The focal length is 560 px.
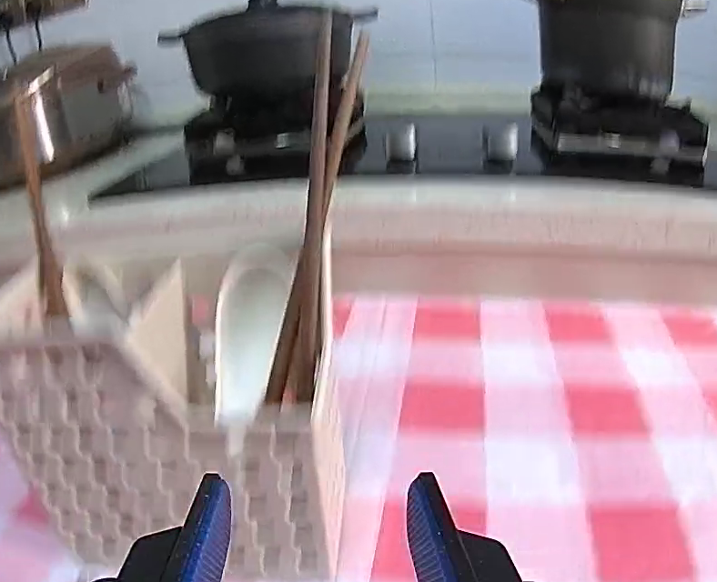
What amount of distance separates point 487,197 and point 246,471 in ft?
1.111

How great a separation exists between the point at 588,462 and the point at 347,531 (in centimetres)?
14.9

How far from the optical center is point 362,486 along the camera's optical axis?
30.2 cm

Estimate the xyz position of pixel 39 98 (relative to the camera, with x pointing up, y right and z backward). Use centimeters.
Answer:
(30.6, -47.1, -71.7)

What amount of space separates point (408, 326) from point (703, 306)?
0.291m

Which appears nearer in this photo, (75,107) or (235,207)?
(235,207)

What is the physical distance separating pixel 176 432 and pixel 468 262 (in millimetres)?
340

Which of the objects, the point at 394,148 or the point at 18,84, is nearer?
the point at 394,148

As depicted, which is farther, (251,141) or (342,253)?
(251,141)

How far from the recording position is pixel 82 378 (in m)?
0.188

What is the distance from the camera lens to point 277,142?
683 mm

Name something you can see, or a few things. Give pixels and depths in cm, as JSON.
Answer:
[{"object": "white spoon", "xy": [248, 335], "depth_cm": 24.8}]

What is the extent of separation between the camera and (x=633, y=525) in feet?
0.840

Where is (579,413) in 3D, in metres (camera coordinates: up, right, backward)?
(-0.078, 0.148, -0.347)

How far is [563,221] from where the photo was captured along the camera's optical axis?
1.463 feet

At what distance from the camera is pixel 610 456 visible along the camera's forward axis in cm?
30.7

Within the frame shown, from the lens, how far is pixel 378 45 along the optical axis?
962 mm

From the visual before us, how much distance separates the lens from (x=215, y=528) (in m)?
0.099
